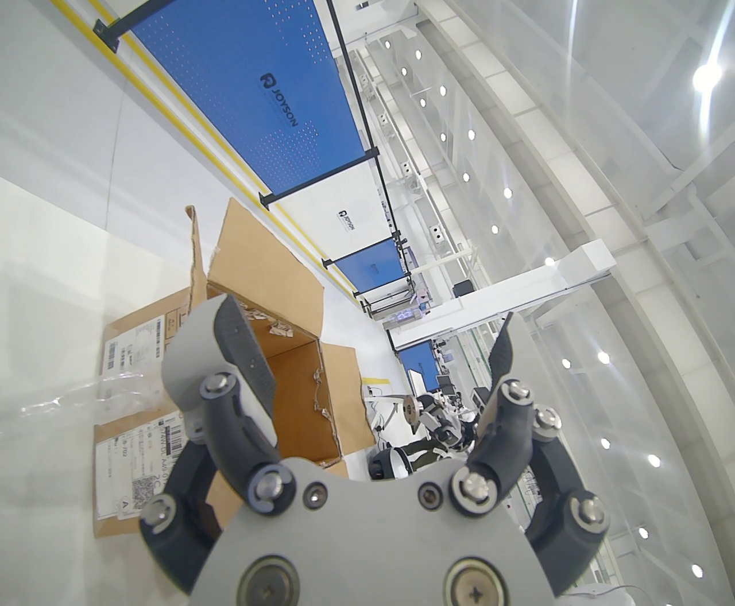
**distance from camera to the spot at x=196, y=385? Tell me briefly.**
The z-distance from the camera to the spot at x=196, y=385 is 0.3 ft.

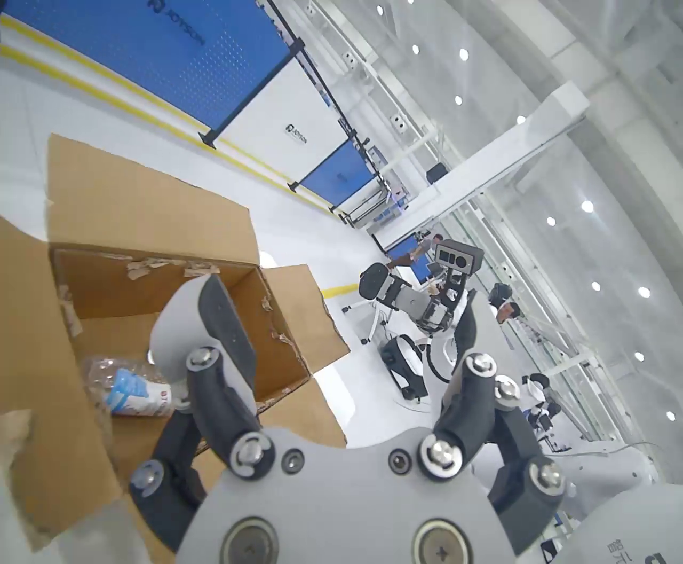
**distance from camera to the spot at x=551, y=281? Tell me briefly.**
The z-distance from the camera to the spot at x=551, y=281 is 19.2 ft.

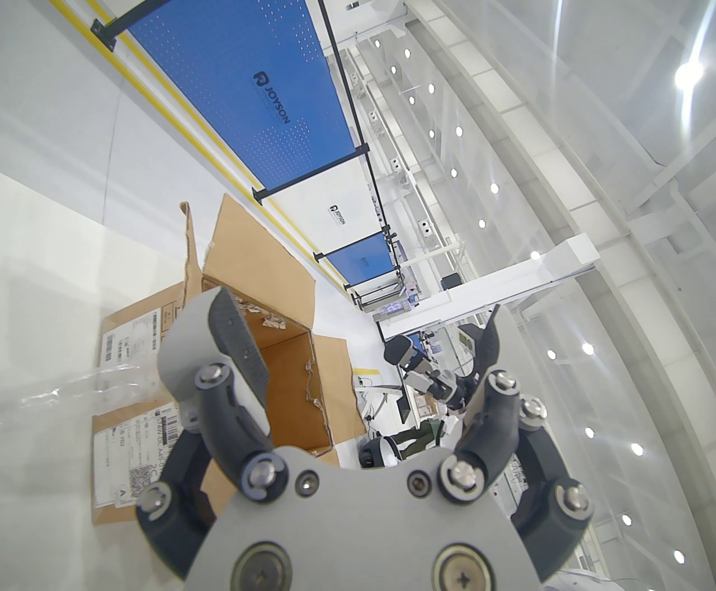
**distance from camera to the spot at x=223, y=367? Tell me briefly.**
The z-distance from the camera to the spot at x=223, y=367 is 0.3 ft.

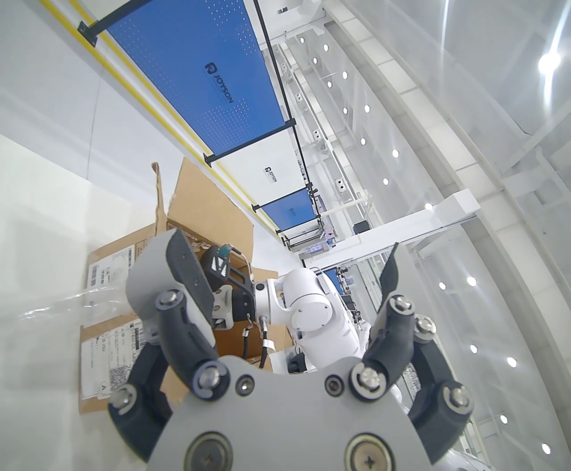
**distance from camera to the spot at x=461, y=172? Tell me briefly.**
The z-distance from the camera to the spot at x=461, y=172 is 15.0 ft.

